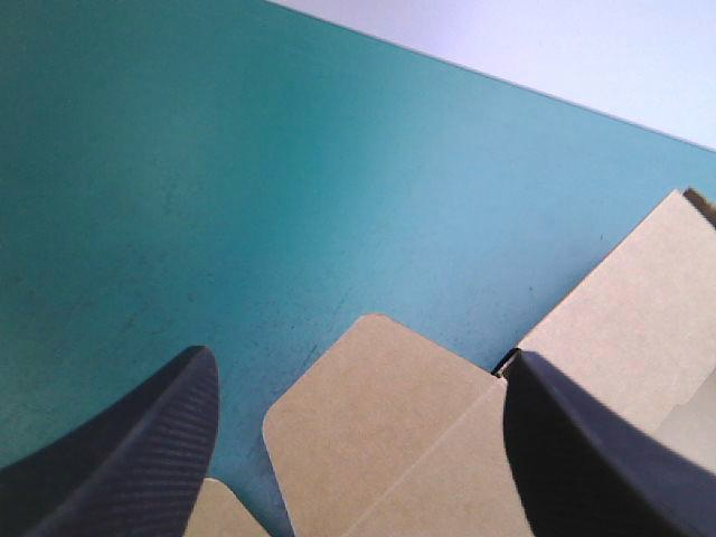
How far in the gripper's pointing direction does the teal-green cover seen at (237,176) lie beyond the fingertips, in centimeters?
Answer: 42.9 centimeters
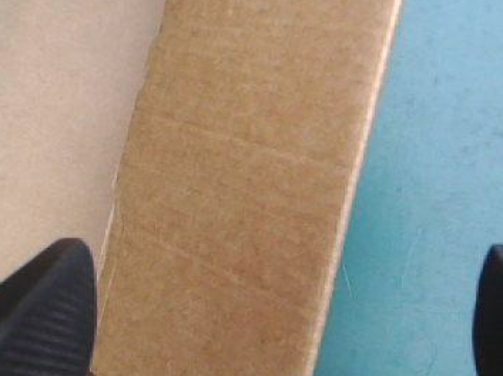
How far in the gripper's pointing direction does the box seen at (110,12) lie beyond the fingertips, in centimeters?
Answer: 19.3 centimeters
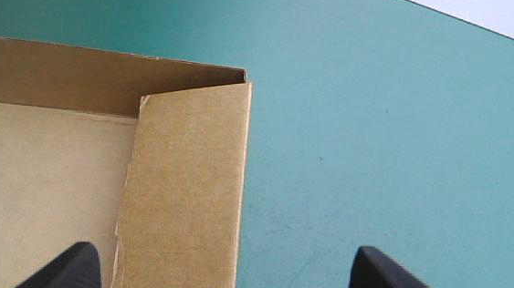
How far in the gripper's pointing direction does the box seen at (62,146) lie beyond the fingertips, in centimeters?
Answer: 28.6 centimeters
